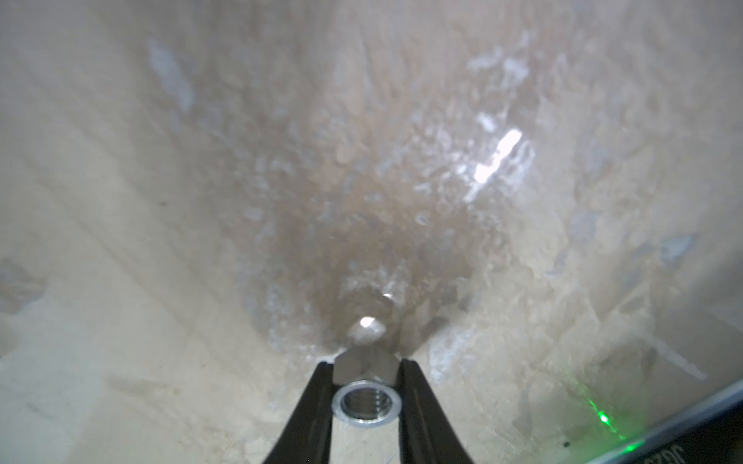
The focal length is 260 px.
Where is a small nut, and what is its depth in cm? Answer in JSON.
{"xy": [367, 361], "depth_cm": 9.0}
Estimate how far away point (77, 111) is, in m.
0.074
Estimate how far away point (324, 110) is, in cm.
7.0
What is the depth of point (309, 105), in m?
0.070
